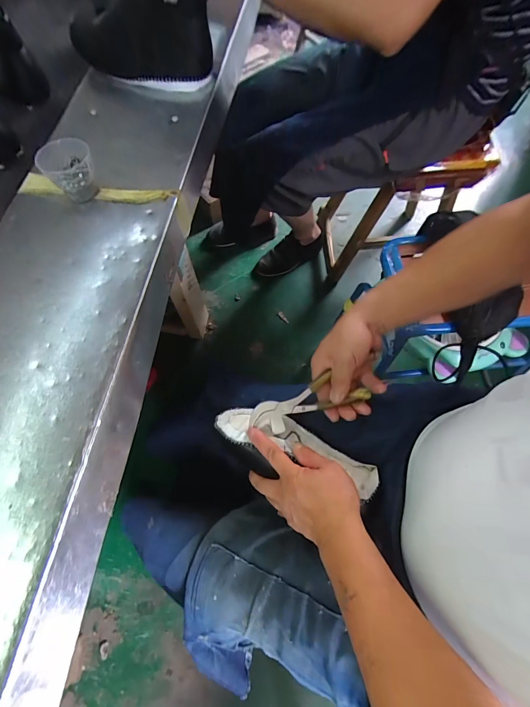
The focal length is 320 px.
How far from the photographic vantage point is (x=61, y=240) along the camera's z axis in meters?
0.416

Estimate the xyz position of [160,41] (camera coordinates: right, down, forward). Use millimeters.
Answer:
(-156, -460, 498)

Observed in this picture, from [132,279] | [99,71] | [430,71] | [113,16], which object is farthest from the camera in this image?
[430,71]

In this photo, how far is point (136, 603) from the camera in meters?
0.834

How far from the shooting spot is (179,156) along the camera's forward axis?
48.2 centimetres

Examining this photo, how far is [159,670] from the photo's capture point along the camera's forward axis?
77.5 cm

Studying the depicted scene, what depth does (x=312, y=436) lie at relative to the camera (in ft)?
1.466

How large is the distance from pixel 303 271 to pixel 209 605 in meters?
1.114

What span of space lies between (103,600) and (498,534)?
3.305 feet

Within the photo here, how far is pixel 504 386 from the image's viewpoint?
337 millimetres

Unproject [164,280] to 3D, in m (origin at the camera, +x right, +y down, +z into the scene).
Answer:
(-0.130, -0.093, 0.420)

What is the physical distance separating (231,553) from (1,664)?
0.785 ft

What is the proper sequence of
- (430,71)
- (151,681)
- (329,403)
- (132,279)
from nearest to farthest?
(132,279) < (329,403) < (430,71) < (151,681)

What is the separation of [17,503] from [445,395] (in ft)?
1.661

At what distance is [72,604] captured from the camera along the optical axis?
27.7cm

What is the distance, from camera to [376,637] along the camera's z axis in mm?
261

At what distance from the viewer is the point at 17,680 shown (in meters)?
0.240

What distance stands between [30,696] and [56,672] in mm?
21

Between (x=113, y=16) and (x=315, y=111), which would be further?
(x=315, y=111)

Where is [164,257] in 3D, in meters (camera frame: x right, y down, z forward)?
(-0.129, -0.121, 0.414)

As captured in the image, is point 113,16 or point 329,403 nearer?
point 329,403

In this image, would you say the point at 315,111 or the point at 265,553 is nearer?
the point at 265,553

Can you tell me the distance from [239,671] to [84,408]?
18.92 inches
